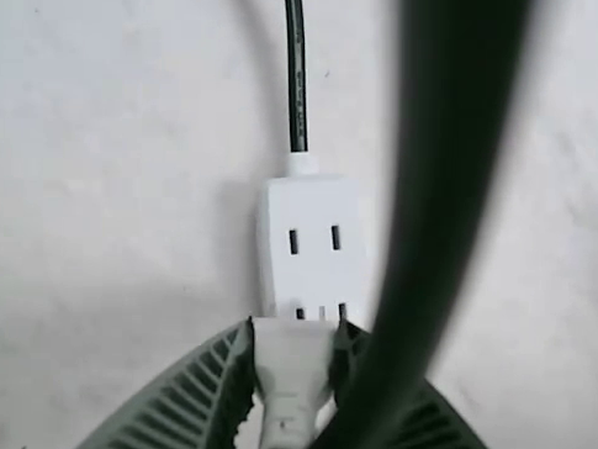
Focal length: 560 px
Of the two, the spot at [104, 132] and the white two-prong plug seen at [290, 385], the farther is the spot at [104, 132].
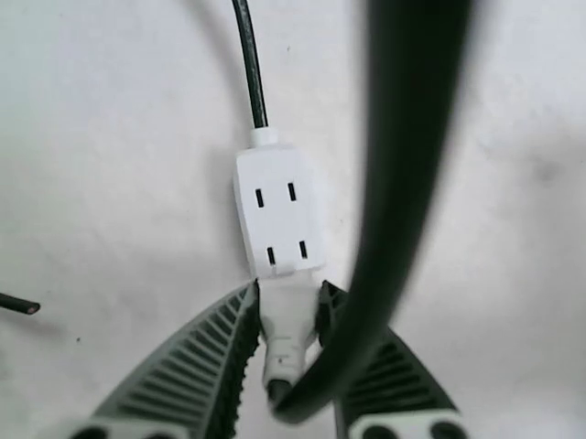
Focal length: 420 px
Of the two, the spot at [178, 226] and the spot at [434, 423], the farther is the spot at [178, 226].
